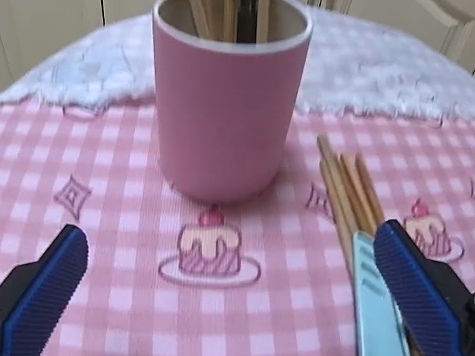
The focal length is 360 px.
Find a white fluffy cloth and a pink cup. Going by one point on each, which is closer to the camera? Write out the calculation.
White fluffy cloth: pixel (364, 68), depth ≈ 34.2 cm
Pink cup: pixel (224, 100), depth ≈ 16.3 cm
Comparison: 16.3 < 34.2
Closer to the camera: pink cup
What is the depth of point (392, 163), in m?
0.255
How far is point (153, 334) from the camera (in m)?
0.155
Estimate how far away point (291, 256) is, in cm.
19.6
